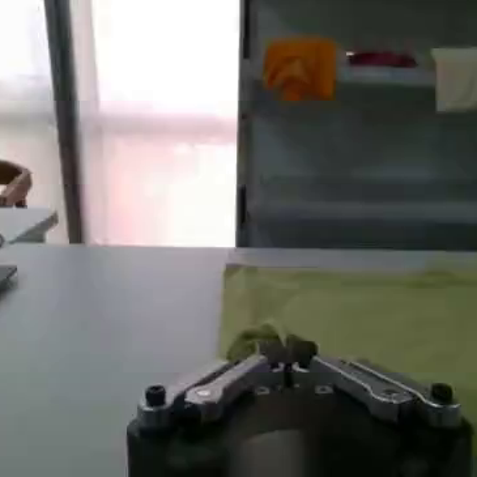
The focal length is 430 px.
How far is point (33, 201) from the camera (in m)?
1.806
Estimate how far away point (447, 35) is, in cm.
144.4
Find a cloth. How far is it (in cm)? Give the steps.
Pixel: (471, 68)
Endpoints: (471, 49), (471, 109)
Span in pixels = 109 - 49 = 60 px
True span ≈ 15.0 cm
Depth = focal length × true span / span in pixels = 430 × 15.0 / 60 = 107.5 cm
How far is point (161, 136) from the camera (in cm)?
169.4
